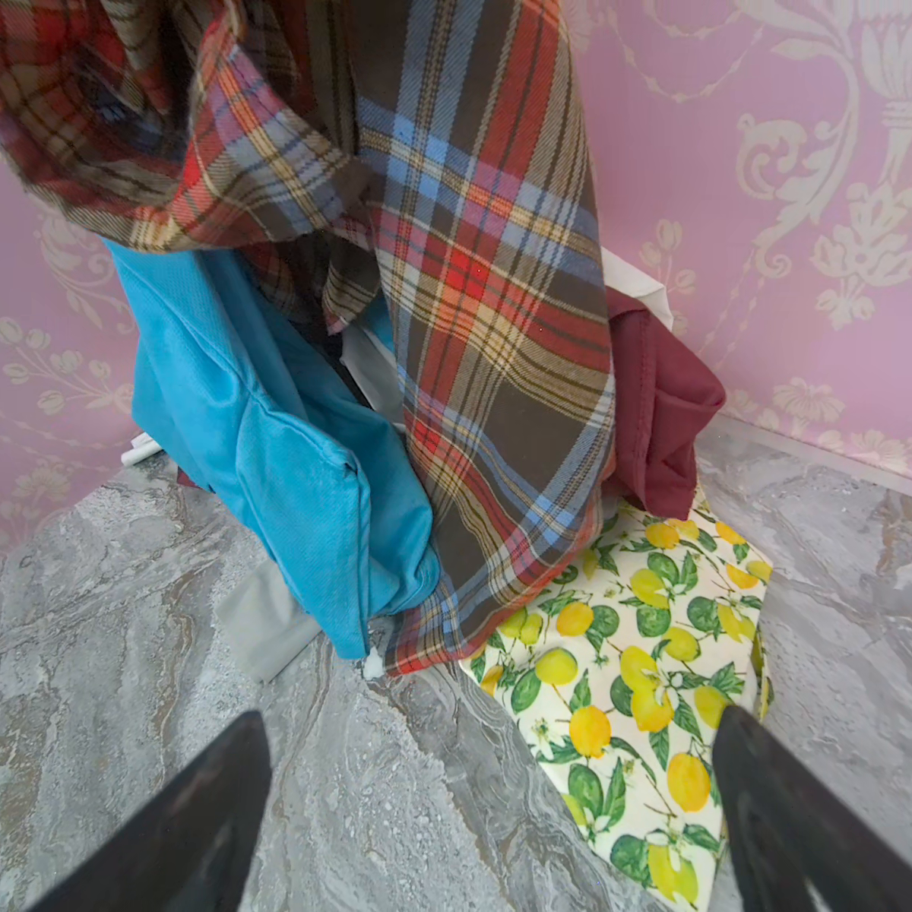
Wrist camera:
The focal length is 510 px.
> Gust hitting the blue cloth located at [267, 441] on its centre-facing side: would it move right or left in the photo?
left
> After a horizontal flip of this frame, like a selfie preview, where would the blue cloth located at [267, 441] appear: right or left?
right
